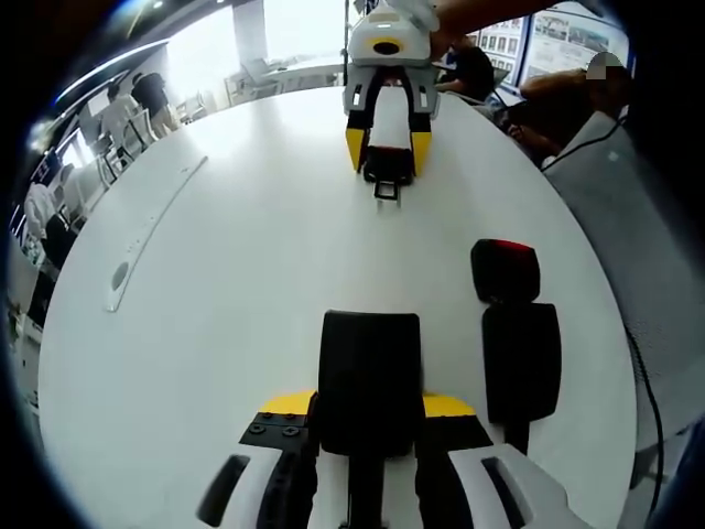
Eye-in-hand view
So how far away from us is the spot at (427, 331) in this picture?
14.9 cm
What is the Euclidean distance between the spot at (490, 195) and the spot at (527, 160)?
18.9 cm
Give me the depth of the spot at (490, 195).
22.5 cm
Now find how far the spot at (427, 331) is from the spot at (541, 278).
12.7 cm
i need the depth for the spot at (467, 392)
12.5 cm
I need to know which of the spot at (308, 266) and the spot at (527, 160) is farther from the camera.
The spot at (527, 160)
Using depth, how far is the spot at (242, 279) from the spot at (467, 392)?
18.5 cm
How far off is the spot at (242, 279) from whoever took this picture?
17.1 cm
